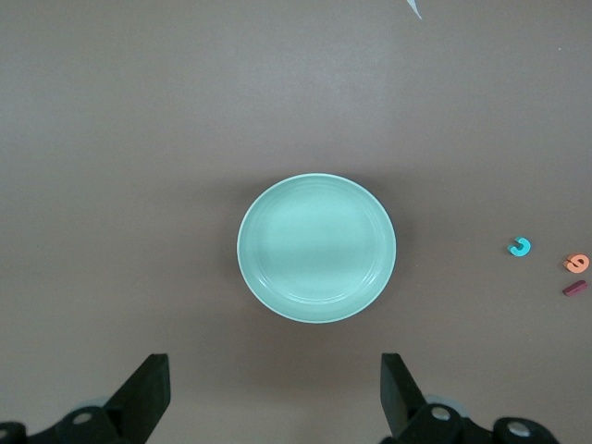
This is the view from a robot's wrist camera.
To be in line with the green plate at (316, 248), the fingertips should slide 3.3 centimetres to the right.
In the gripper's forward direction, the gap from the tips to the green plate at (316, 248) measures 30.5 centimetres.
